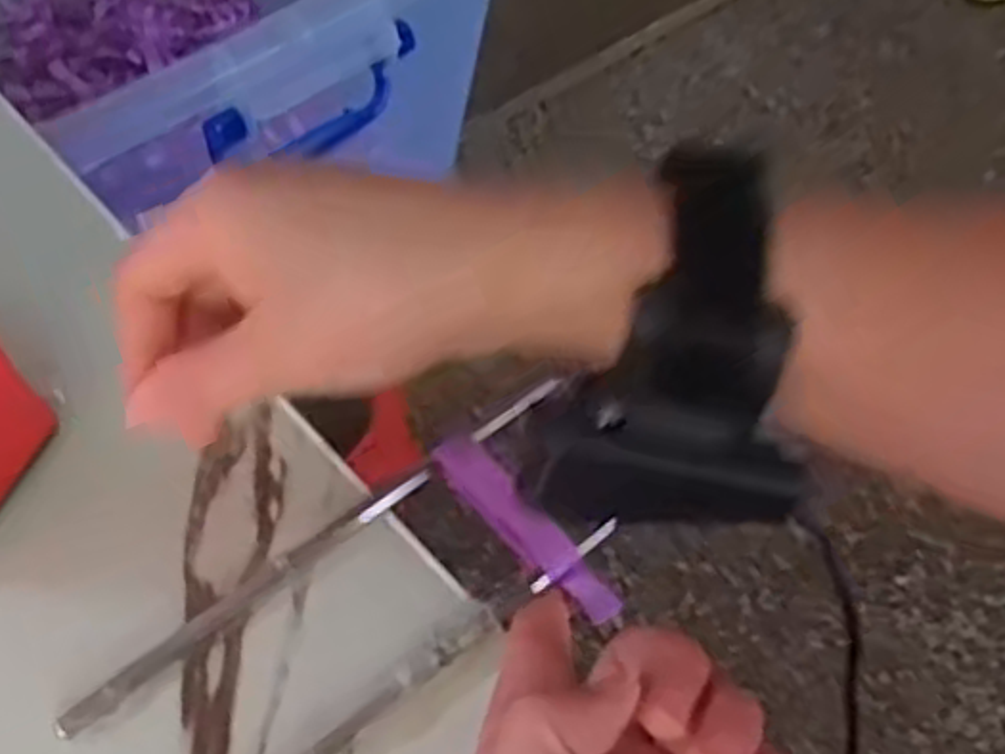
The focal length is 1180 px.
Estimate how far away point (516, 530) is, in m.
0.342
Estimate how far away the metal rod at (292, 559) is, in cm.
34.9
